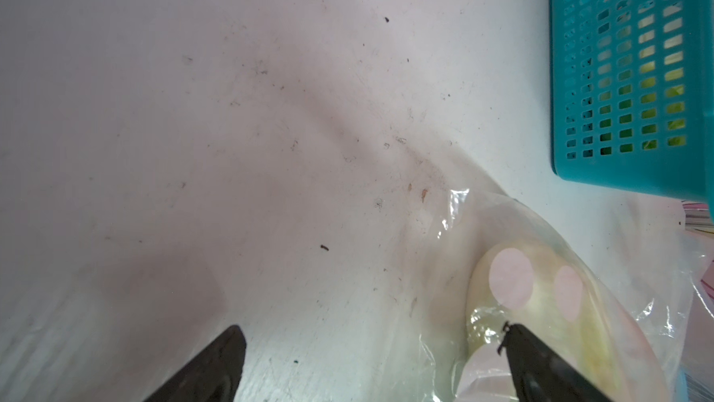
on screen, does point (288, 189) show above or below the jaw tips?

Above.

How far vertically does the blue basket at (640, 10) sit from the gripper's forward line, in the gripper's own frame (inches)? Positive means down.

-4.3

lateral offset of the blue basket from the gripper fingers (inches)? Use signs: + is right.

7.9

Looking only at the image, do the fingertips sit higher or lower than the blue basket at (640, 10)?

Lower.

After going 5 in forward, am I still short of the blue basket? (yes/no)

Yes.

